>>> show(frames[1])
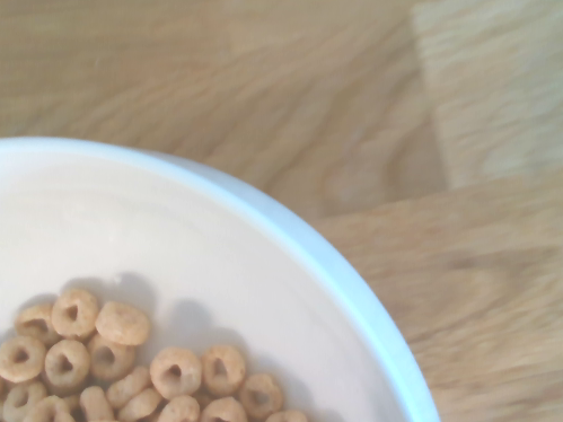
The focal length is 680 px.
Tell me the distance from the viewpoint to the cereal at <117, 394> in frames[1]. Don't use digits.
eighteen centimetres

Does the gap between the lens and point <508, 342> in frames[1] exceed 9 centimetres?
yep

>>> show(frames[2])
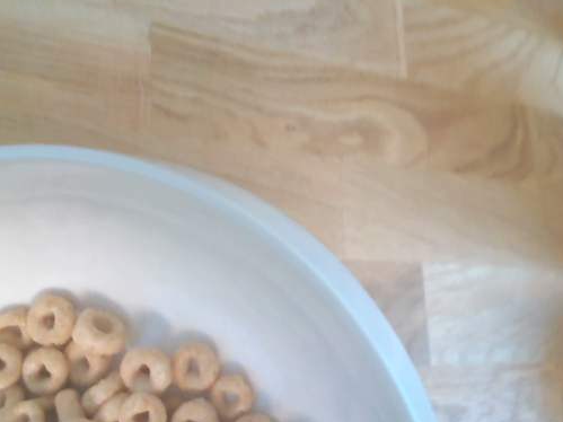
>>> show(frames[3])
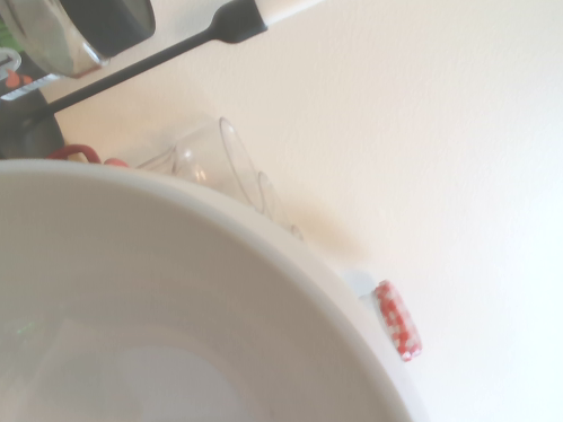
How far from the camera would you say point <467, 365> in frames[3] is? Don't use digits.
eighty-six centimetres

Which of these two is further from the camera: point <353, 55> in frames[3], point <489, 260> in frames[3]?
point <489, 260> in frames[3]

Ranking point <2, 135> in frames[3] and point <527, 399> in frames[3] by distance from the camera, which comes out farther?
point <527, 399> in frames[3]

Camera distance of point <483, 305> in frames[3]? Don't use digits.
eighty centimetres

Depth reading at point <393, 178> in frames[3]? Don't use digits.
sixty-seven centimetres

